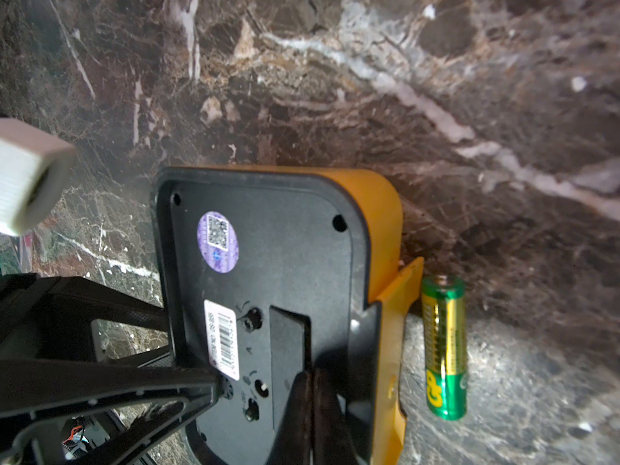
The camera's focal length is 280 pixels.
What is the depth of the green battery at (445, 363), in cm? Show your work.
True span: about 5.0 cm
Edge pixels: (442, 275), (447, 419)
Span in the image = sqrt((447 - 442)^2 + (419 - 275)^2) = 144 px
Distance = focal length * true span / span in the image = 280 * 5.0 / 144 = 9.7 cm
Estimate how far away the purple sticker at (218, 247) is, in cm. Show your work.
True span: about 2.3 cm
Edge pixels: (209, 212), (225, 272)
Span in the image = sqrt((225 - 209)^2 + (272 - 212)^2) = 62 px
Distance = focal length * true span / span in the image = 280 * 2.3 / 62 = 10.4 cm
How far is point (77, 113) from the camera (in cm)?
22.0
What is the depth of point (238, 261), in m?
0.104
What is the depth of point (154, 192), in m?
0.115
